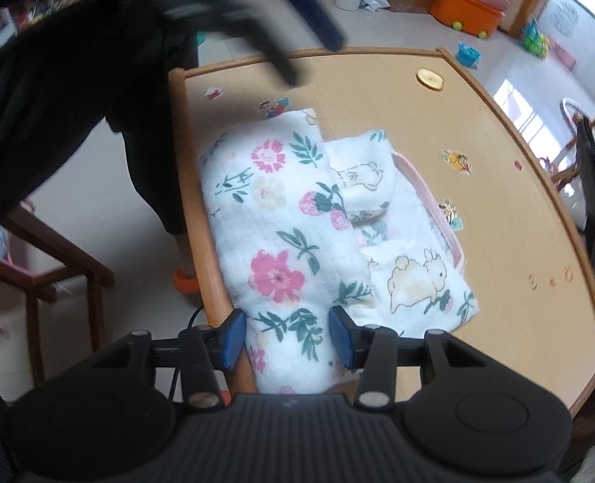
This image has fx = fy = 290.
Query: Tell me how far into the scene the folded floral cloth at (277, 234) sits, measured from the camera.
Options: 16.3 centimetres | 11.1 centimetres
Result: 16.3 centimetres
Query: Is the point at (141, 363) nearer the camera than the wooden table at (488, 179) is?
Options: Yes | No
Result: Yes
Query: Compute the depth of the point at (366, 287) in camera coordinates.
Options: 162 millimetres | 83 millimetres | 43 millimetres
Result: 162 millimetres
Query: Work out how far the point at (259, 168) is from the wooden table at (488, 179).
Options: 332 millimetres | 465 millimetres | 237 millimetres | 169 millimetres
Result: 237 millimetres
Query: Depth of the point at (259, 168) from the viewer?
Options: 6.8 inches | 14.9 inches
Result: 6.8 inches
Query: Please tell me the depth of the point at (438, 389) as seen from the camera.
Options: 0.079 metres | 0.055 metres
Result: 0.055 metres
